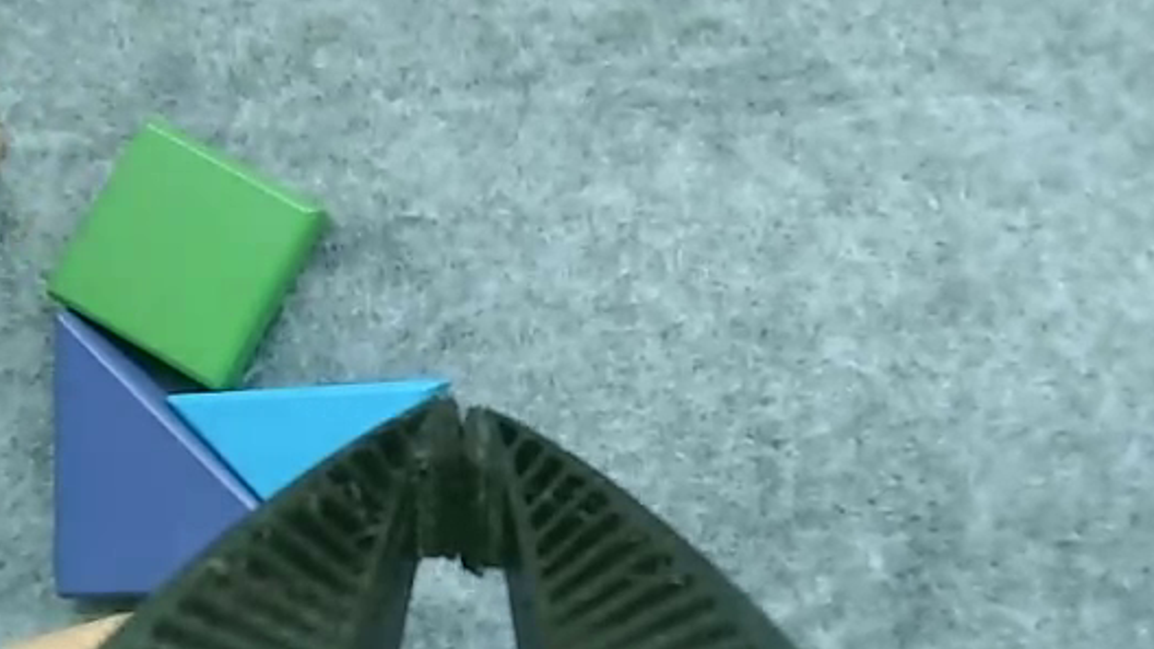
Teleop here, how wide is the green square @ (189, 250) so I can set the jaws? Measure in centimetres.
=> Something like 3.6 centimetres.
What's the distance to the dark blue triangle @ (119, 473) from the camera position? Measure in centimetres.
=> Roughly 16.1 centimetres from the viewpoint.
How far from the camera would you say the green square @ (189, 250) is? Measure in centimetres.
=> I'd estimate 16.6 centimetres.
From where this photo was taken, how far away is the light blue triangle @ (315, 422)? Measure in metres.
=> Around 0.160 metres.
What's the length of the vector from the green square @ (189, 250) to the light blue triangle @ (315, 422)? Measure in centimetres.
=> I get 3.6 centimetres.
